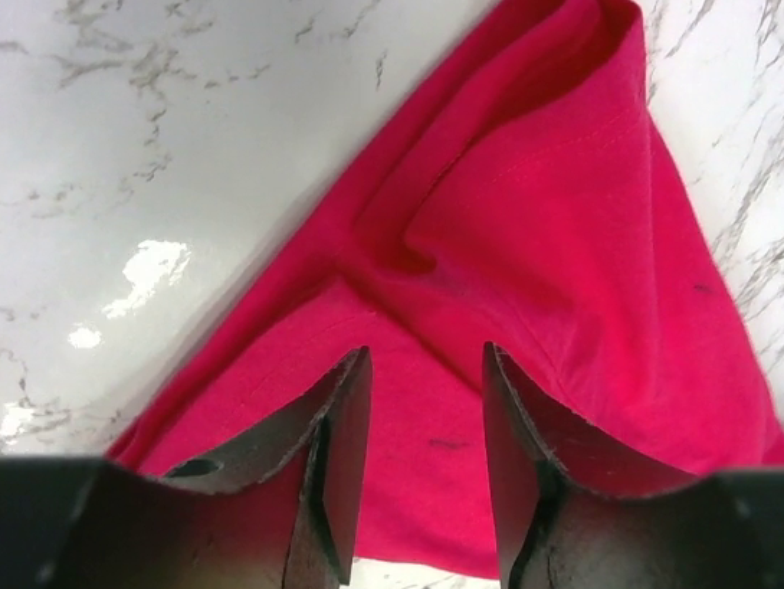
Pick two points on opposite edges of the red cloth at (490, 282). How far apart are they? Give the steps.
Actual span ≈ 19.9 cm
Opposite edges: (144, 411), (690, 209)
Apparent span = √((690 − 144)² + (411 − 209)²) = 582 px
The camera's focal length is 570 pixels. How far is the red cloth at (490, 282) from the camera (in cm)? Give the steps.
Depth = focal length × actual span ÷ apparent span = 570 × 19.9 ÷ 582 = 19.5 cm
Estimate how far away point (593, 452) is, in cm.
8.1
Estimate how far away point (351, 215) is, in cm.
15.8
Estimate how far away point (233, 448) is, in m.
0.083
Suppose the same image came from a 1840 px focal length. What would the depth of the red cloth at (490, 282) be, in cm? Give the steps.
Depth = focal length × actual span ÷ apparent span = 1840 × 19.9 ÷ 582 = 62.9 cm
